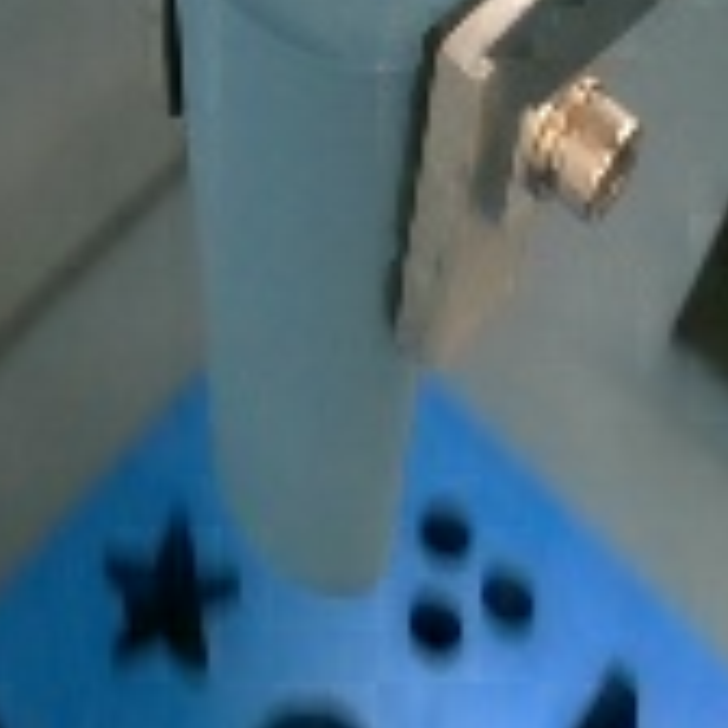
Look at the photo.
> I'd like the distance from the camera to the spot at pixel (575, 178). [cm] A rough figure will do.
Around 11 cm
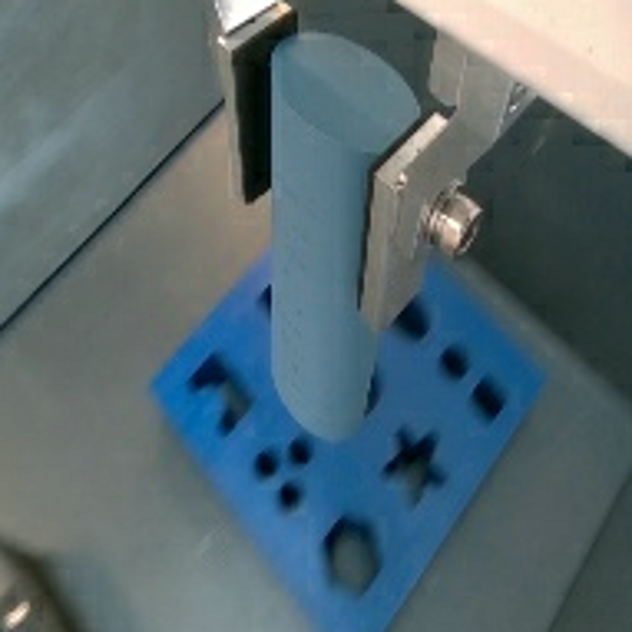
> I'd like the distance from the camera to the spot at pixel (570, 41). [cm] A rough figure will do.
Around 7 cm
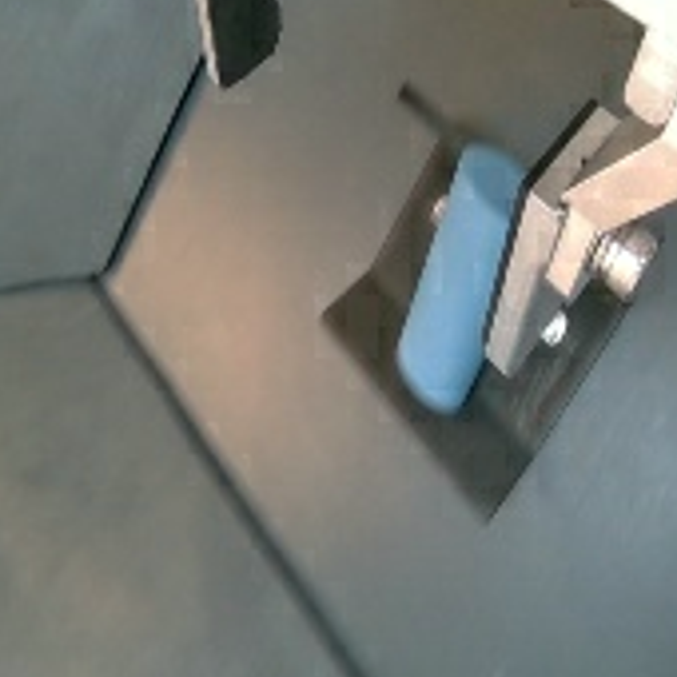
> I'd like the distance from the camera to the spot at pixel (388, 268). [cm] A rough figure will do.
Around 36 cm
